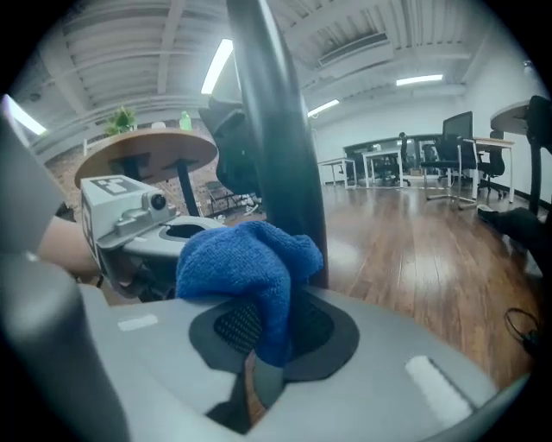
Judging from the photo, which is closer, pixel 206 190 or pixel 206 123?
pixel 206 123

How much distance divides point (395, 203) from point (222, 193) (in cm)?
345.5

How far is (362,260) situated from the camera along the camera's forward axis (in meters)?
0.549

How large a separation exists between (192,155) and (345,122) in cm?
512.8

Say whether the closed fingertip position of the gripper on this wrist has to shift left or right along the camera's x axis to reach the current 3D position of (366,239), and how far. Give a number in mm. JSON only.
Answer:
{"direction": "right", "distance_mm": 547}

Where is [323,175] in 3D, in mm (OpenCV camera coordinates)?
(1924, -1867, 5274)

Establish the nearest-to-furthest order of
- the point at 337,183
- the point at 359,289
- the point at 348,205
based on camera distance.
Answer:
the point at 359,289
the point at 348,205
the point at 337,183

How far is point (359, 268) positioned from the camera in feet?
1.672

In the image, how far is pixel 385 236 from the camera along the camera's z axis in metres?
0.681

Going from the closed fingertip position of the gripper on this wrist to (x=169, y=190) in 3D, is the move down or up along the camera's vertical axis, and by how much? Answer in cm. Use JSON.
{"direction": "up", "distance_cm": 64.4}

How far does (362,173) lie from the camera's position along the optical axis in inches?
168.20

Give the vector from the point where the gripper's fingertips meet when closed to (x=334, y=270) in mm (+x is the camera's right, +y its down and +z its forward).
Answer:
(261, 180, 436)

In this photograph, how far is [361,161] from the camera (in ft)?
13.418

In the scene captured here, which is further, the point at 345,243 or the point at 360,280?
the point at 345,243

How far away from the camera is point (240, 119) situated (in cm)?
51.0

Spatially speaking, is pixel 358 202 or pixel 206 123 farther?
pixel 358 202

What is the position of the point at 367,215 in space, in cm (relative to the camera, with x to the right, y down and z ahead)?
(82.8, -3.6, 106.6)

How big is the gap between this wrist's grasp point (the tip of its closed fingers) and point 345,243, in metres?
0.758

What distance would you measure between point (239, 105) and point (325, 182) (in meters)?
5.070

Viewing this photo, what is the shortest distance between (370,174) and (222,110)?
4636mm

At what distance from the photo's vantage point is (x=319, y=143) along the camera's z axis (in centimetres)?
474.7

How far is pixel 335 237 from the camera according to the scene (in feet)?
2.708

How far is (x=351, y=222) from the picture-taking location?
1009mm

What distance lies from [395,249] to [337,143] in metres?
5.084

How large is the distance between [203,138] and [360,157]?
17.098ft

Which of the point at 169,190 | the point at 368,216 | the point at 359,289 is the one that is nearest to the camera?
the point at 359,289

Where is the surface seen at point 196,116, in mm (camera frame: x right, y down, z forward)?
(-1888, -2361, 2256)
